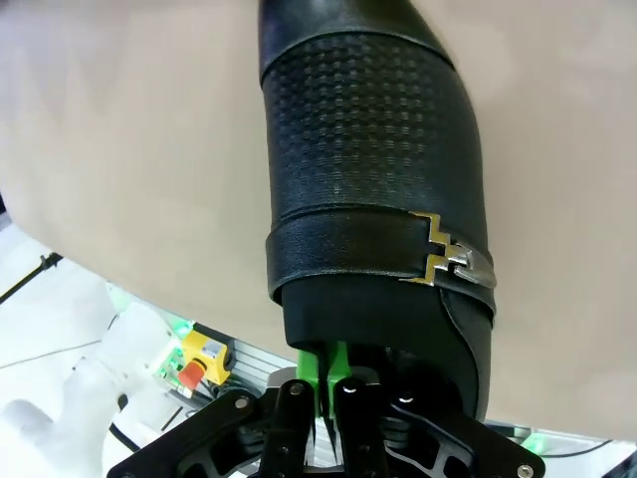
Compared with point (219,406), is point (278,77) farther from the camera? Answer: Yes
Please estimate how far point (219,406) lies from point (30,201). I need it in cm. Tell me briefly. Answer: About 47.7cm apart.
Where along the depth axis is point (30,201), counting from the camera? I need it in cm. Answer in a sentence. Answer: The depth is 38.5cm.
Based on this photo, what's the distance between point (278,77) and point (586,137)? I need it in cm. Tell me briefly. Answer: 15.1cm or so.
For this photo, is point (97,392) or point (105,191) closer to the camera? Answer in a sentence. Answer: Pretty sure it's point (105,191).
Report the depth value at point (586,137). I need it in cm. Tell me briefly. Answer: About 13.7cm.
